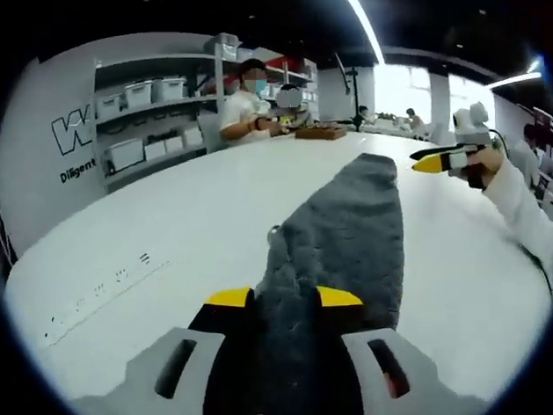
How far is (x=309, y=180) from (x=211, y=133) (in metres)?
1.194

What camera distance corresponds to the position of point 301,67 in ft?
12.490

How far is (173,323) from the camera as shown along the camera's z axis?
117 mm

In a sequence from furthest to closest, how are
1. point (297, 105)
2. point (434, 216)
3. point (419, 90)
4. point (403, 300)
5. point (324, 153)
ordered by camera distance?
1. point (419, 90)
2. point (297, 105)
3. point (324, 153)
4. point (434, 216)
5. point (403, 300)

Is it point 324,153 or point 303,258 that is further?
point 324,153

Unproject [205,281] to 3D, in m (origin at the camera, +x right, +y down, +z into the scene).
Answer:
(-0.070, 0.072, 0.163)

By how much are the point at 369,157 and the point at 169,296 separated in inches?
18.50

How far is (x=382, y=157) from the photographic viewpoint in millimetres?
397

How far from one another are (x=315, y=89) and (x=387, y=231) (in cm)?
512.4

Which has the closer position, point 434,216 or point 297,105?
point 434,216

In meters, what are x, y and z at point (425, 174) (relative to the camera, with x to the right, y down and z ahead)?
(0.411, -0.091, 0.390)

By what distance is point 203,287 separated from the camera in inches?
6.16

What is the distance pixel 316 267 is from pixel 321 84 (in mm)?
6019

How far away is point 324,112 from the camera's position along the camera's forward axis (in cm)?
494.8

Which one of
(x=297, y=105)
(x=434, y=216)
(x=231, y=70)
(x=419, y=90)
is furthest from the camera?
(x=419, y=90)

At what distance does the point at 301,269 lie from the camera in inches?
5.85

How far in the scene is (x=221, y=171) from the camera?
53.0 cm

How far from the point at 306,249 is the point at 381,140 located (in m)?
1.136

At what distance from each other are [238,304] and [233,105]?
127.7cm

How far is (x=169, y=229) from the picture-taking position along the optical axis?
257 mm

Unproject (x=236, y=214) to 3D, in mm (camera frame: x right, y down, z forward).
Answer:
(-62, 10, 283)

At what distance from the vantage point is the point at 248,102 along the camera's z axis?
115.4 centimetres

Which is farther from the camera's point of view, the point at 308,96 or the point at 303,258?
the point at 308,96
